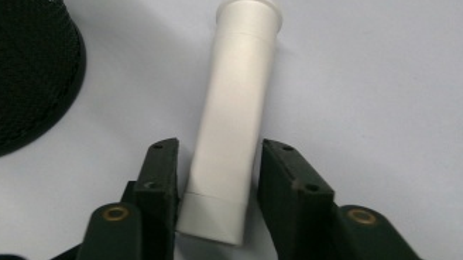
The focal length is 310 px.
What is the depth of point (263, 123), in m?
0.122
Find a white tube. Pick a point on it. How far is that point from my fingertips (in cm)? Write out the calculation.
Where the fingertips would meet: pixel (212, 159), depth ≈ 11.2 cm
White tube: pixel (247, 16), depth ≈ 11.2 cm
Ahead = object depth − fingertip depth = 11.2 − 11.2 = 0.0 cm
Right of the fingertips ≈ 1.3 cm
Down from the fingertips ≈ -5.2 cm
Total distance = √(ahead² + right² + down²) = √(0.0² + 1.3² + (-5.2)²) = 5.4 cm
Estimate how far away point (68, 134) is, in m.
0.119
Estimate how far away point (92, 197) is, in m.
0.110
